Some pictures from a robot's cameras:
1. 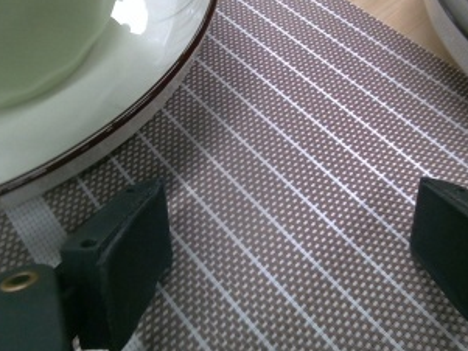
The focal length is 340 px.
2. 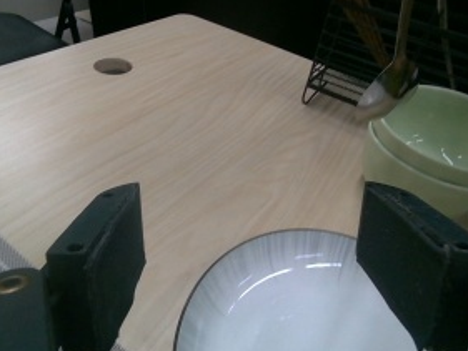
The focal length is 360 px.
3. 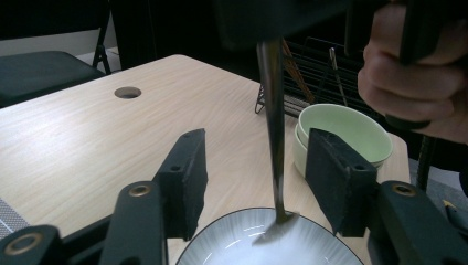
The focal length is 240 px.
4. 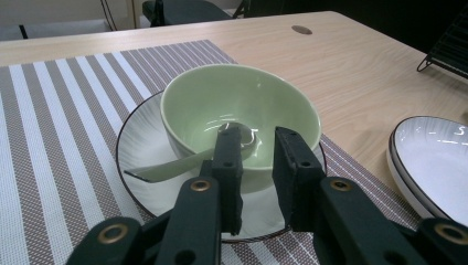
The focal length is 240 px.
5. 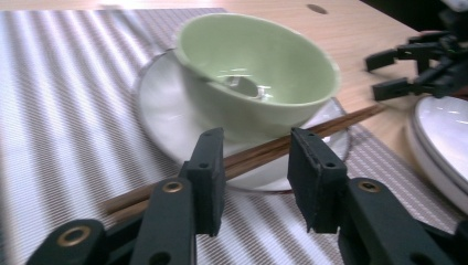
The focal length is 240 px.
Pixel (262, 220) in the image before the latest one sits 17.7 cm from the camera.
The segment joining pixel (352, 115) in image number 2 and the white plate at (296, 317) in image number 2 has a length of 31.2 cm.
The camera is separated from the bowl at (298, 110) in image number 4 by 21.0 cm.
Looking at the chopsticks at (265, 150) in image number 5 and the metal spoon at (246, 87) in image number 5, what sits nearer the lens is the chopsticks.
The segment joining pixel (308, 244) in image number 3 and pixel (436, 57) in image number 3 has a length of 19.8 cm.
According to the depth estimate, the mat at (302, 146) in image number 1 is 12.0 cm from the camera.
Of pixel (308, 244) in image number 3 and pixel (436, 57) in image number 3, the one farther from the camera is pixel (308, 244) in image number 3.
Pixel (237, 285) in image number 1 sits 9.9 cm from the camera.
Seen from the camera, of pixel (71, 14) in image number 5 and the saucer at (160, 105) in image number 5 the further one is pixel (71, 14) in image number 5.
